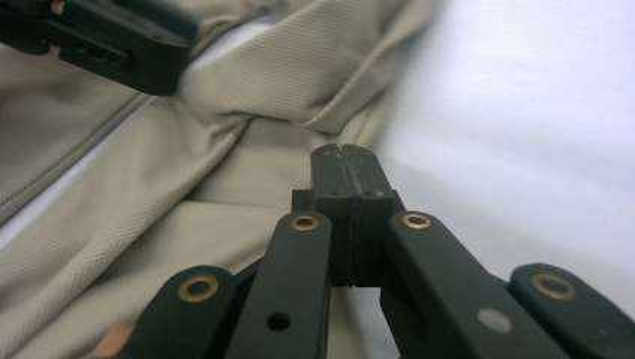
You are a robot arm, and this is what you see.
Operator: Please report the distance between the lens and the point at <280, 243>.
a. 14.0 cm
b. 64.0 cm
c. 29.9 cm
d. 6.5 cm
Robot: d
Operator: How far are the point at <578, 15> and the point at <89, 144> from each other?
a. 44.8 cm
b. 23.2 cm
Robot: b
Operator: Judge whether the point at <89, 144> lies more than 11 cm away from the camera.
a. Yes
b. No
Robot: a
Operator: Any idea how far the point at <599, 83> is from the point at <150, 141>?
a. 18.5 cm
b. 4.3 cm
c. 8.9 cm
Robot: a
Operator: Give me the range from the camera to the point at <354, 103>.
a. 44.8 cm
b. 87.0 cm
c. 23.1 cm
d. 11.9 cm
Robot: d
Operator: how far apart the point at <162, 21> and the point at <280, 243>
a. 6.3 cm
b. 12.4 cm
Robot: b
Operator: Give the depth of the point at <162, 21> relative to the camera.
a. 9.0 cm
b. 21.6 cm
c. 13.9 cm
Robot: c
